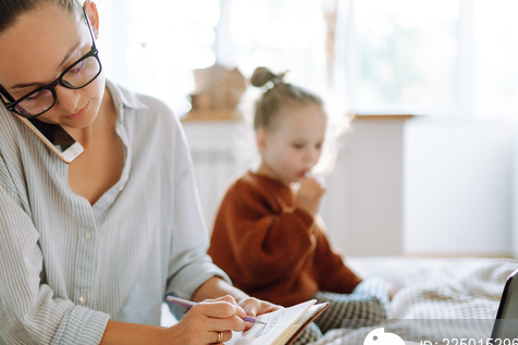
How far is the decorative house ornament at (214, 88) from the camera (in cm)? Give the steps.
Edge pixels: (182, 119), (237, 68)
Real size ≈ 35.2 cm
Size in pixels = √((237 − 182)² + (119 − 68)²) = 75 px
Focal length ≈ 650 px
Distance from the camera = focal length × real size / size in pixels = 650 × 35.2 / 75 = 305.1 cm
